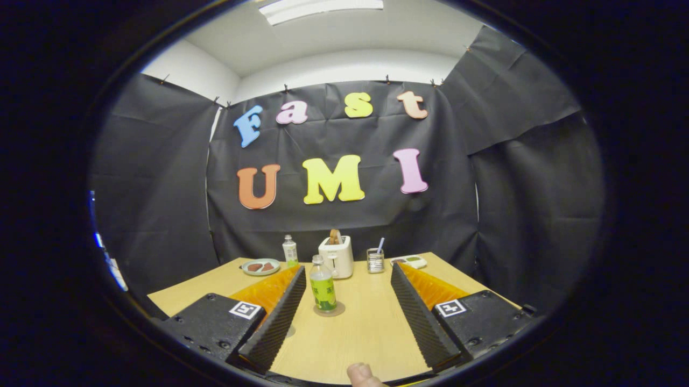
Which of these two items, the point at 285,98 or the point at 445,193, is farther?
the point at 285,98

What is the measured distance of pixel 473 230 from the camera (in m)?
0.854

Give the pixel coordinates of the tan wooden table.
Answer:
(371, 328)

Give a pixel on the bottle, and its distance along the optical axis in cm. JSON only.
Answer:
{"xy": [322, 290], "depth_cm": 38.8}

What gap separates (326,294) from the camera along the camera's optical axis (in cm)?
39.0

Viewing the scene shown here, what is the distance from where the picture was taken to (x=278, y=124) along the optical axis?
1.033m

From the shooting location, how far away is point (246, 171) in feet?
3.247

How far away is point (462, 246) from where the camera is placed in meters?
0.866

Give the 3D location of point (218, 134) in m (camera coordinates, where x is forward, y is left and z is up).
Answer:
(1.001, 1.052, 0.585)

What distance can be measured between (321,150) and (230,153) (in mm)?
702

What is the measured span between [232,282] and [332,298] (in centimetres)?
46.5

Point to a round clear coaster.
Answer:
(339, 309)

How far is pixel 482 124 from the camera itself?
696 millimetres

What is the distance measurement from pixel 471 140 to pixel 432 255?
835 millimetres

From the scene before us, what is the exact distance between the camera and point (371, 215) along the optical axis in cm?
93.7

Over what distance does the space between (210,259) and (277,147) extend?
1.034m

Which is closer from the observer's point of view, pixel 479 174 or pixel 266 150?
pixel 479 174

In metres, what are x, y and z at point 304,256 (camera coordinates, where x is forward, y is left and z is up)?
(0.923, 0.259, -0.389)

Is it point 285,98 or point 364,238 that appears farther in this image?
point 285,98

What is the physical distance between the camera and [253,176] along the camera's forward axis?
3.243 feet

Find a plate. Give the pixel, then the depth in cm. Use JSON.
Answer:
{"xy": [261, 267], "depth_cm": 71.4}
